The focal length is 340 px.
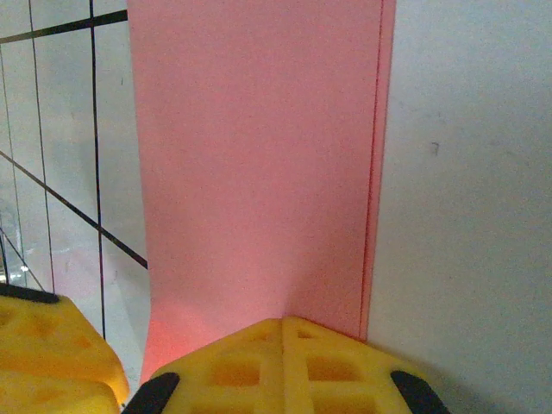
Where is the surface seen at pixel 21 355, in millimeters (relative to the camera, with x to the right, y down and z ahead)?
(-65, 37, 87)

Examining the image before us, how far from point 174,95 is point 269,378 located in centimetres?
8.3

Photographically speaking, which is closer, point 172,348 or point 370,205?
point 370,205

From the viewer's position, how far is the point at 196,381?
62 mm

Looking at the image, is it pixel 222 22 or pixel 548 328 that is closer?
pixel 548 328

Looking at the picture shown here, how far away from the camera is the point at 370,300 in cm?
6.9

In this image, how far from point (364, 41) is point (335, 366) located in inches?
2.51

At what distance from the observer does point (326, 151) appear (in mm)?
71

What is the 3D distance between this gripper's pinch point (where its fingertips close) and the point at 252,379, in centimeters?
2.4

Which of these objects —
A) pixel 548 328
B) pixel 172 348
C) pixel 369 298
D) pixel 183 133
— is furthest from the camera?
pixel 172 348

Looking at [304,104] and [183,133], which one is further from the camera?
[183,133]

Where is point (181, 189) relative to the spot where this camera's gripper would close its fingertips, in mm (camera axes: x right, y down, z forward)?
(-32, -41, 16)

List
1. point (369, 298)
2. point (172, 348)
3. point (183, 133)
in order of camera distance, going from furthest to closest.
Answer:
point (172, 348)
point (183, 133)
point (369, 298)

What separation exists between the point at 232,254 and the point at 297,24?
6.1 centimetres

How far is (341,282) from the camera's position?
0.074 m

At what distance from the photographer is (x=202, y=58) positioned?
93mm

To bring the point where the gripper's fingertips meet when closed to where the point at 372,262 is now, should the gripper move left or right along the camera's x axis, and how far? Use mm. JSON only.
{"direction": "right", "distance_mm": 17}

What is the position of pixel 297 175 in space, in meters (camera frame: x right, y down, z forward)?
(0.005, -0.008, 0.078)

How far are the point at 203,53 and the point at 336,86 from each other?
0.045 metres

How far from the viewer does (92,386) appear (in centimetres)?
8.9

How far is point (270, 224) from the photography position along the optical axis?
86mm

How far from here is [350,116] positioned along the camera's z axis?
2.59 inches

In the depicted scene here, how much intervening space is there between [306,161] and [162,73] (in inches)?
2.40

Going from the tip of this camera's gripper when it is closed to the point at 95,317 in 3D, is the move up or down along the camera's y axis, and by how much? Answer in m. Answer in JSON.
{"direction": "down", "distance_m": 0.024}

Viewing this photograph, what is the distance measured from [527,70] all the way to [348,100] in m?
0.029

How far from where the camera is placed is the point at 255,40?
8.0 centimetres

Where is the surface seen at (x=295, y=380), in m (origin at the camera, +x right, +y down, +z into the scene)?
(0.004, 0.030, 0.061)
